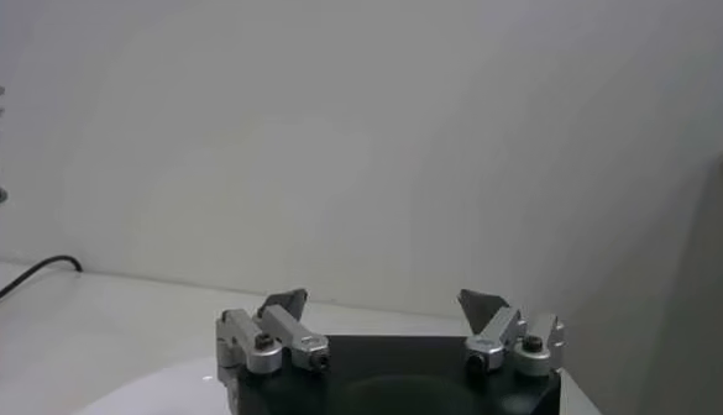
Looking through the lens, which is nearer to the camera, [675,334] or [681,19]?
[681,19]

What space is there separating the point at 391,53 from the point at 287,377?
1.514ft

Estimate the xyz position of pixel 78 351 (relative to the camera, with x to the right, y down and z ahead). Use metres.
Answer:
(-0.275, 0.139, 0.394)

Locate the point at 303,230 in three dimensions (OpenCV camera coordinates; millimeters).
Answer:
(-80, 31, 560)

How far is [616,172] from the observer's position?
0.534m

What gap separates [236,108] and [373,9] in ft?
0.725

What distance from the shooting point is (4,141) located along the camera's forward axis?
1.854 ft

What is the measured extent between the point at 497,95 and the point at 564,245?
225 millimetres

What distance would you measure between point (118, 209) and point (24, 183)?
0.139 m

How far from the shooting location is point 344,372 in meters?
0.144

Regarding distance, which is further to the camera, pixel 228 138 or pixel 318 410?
pixel 228 138

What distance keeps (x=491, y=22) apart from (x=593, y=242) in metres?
0.326

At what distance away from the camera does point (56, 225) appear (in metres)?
0.576

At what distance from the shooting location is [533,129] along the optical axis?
52.7 centimetres

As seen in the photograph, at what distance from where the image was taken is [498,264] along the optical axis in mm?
559

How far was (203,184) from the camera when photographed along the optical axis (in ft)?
1.827

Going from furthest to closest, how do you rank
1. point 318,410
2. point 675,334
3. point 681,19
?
1. point 675,334
2. point 681,19
3. point 318,410

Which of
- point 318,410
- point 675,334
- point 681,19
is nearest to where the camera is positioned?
point 318,410

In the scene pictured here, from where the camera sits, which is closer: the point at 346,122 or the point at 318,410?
the point at 318,410

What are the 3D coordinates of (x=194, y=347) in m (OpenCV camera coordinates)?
(-0.174, 0.146, 0.424)

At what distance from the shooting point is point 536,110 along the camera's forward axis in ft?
1.715

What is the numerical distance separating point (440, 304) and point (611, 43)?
16.06 inches

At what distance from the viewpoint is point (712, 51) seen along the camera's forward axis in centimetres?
50.5
